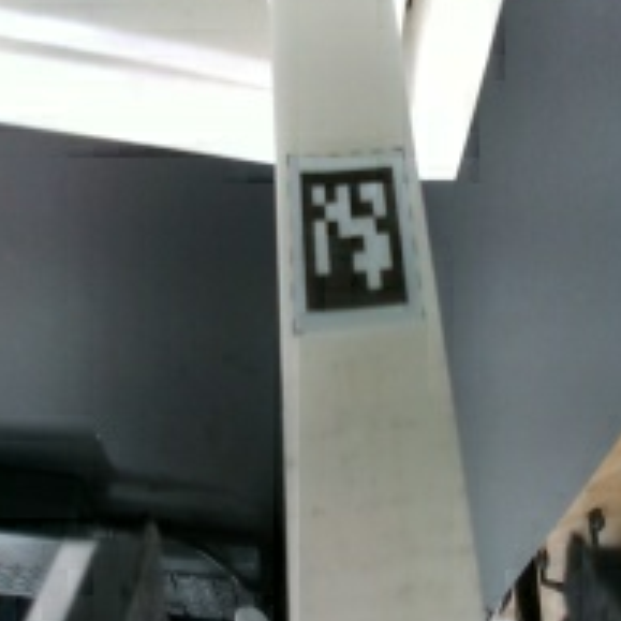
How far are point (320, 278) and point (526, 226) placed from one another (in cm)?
18.1

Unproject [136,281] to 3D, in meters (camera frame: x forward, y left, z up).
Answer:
(0.292, 0.098, 0.009)

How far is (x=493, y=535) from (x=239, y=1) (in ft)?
1.250

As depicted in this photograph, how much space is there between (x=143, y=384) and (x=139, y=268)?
8.1 centimetres

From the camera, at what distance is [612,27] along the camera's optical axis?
18.7 centimetres

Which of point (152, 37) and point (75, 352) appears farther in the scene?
point (75, 352)

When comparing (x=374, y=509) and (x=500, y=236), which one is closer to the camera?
(x=374, y=509)

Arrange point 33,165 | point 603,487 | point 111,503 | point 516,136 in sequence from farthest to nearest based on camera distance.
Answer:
point 603,487, point 111,503, point 33,165, point 516,136

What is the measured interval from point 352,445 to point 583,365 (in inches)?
10.55

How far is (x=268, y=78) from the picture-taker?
0.168 metres

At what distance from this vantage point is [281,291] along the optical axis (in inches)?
3.90

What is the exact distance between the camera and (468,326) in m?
0.291

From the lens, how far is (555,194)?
0.233 metres

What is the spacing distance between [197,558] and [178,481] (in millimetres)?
76

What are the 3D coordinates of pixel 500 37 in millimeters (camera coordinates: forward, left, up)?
(193, -73, 59)

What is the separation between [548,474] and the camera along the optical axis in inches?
15.04

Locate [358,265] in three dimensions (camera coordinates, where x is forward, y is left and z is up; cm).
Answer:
(10.0, -1.0, 0.5)

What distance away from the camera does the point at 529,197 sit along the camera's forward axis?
0.236m

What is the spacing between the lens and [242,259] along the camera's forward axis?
0.900 feet

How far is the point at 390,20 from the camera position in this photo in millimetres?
122

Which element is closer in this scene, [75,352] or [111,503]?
[75,352]

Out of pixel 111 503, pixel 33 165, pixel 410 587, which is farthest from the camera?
pixel 111 503

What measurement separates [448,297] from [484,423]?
0.095m
